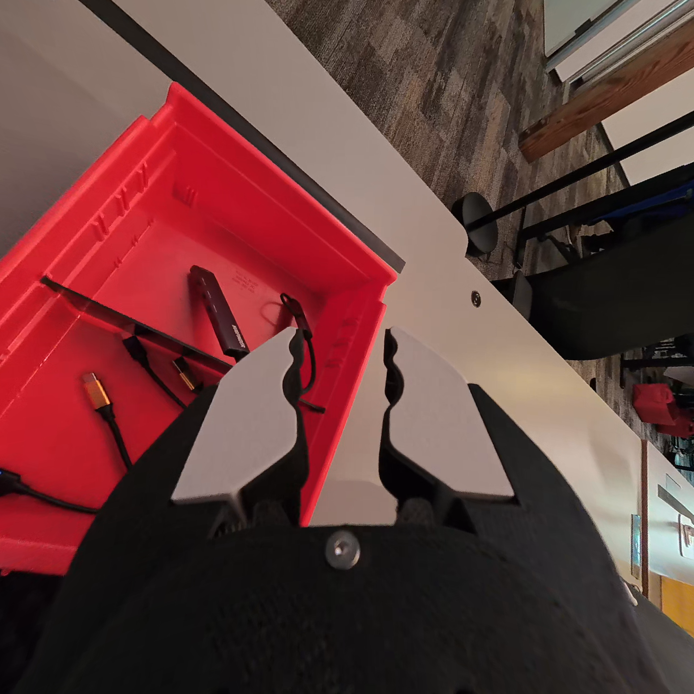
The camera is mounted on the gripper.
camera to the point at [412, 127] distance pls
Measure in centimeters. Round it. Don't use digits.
one hundred sixty centimetres

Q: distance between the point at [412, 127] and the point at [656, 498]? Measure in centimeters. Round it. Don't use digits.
two hundred four centimetres

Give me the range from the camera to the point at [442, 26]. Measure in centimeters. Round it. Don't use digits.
one hundred eighty-six centimetres

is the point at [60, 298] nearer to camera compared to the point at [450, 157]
yep

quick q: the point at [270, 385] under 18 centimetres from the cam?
yep

